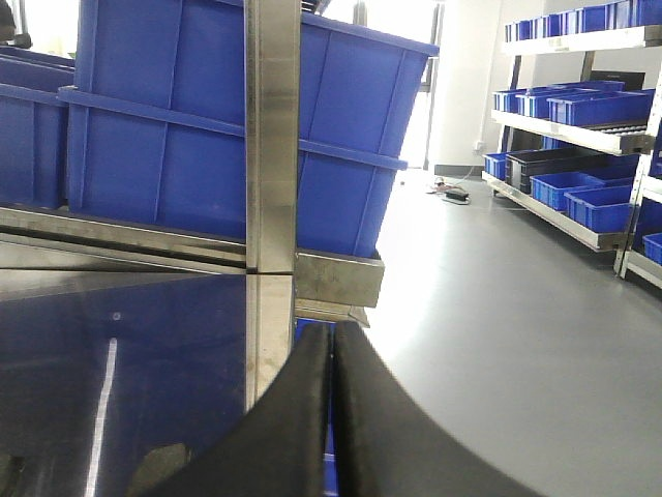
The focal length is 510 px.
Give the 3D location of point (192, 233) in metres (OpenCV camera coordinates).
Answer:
(-0.191, 0.001, 0.711)

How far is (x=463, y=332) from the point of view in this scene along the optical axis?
94.28 inches

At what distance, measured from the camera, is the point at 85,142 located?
2.305 feet

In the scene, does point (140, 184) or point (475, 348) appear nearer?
point (140, 184)

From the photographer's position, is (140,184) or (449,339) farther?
(449,339)

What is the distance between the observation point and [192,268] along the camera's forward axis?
0.677m

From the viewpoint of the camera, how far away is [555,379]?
206.9cm

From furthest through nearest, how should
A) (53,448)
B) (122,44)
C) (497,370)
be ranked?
(497,370) → (122,44) → (53,448)

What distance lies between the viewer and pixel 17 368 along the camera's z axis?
439 millimetres

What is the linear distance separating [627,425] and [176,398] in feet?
6.217

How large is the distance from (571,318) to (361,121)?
7.399 ft

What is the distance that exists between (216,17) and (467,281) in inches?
99.96

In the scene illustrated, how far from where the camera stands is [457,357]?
219.4 cm

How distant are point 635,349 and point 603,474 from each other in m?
0.918

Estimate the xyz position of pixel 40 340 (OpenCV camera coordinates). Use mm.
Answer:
(-272, 100, 483)

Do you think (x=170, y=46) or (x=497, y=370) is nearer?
(x=170, y=46)

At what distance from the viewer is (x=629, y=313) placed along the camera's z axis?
264.5 cm

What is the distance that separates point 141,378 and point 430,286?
2558mm

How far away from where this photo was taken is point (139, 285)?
0.609 meters

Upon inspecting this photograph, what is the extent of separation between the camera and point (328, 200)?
2.478 ft

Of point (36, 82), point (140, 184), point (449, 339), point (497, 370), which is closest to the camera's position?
point (140, 184)

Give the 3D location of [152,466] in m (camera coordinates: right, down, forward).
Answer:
(-0.112, 0.146, 0.323)

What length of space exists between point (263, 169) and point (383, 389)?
0.566 metres
